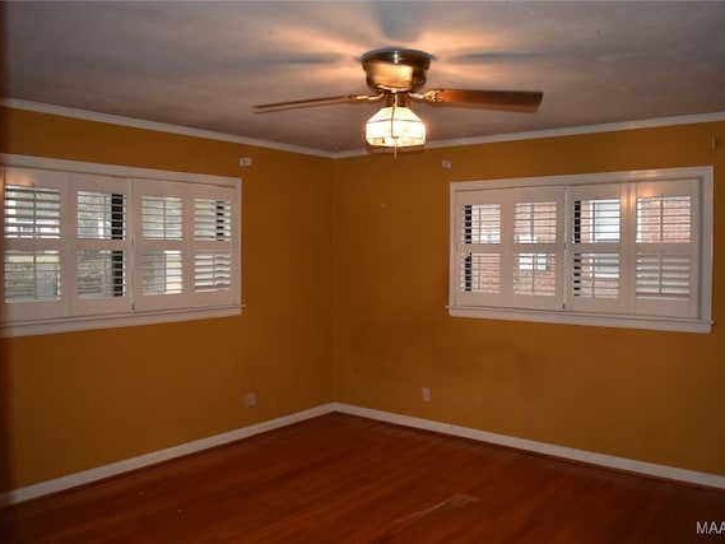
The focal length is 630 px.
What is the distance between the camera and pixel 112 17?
245cm

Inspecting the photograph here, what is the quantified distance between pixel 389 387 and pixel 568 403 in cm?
164

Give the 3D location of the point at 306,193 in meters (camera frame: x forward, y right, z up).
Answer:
(5.73, -0.51, 0.72)

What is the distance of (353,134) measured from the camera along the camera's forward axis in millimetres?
4935

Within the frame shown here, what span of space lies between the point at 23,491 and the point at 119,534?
32.7 inches

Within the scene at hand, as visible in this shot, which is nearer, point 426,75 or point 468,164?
point 426,75

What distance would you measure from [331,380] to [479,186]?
2.35 m

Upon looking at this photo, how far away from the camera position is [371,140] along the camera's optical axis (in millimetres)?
2869

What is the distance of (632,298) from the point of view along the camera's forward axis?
437 centimetres

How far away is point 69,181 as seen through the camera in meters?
4.06

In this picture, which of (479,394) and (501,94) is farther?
(479,394)

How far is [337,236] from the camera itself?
19.8 ft

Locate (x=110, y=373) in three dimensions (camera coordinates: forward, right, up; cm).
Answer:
(432, -173, -70)

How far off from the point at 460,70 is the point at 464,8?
84 cm

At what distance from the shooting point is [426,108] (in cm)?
407

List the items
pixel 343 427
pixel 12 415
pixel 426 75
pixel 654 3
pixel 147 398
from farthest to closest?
pixel 343 427, pixel 147 398, pixel 12 415, pixel 426 75, pixel 654 3

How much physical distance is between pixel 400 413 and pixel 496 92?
3596 mm

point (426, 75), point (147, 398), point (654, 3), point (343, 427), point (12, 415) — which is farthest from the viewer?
point (343, 427)

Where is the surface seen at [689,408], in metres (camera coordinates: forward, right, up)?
(4.17, 2.19, -0.91)

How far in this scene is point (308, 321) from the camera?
582cm

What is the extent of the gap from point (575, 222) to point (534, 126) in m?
0.76

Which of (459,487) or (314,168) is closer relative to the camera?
(459,487)

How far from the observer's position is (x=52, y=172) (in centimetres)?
399
